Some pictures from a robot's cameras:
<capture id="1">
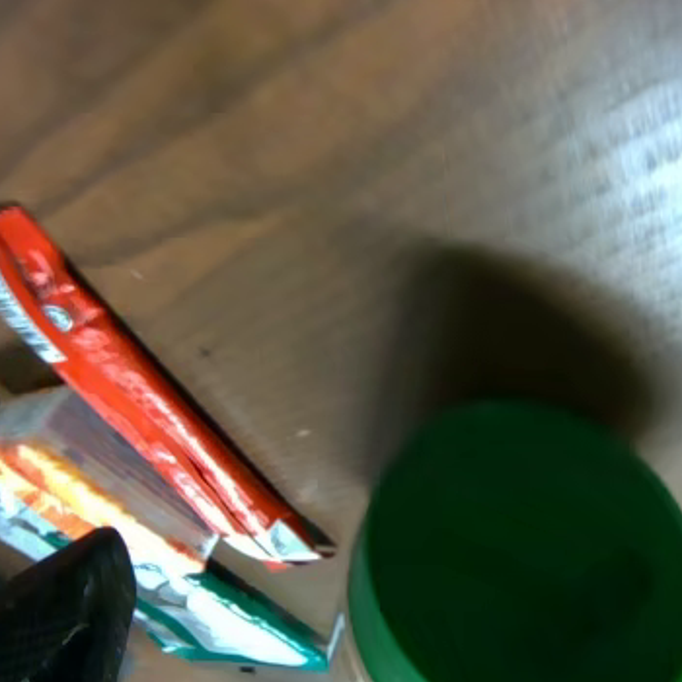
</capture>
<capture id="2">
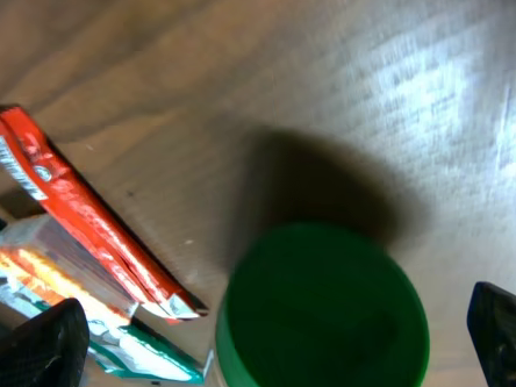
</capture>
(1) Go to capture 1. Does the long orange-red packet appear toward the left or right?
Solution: Left.
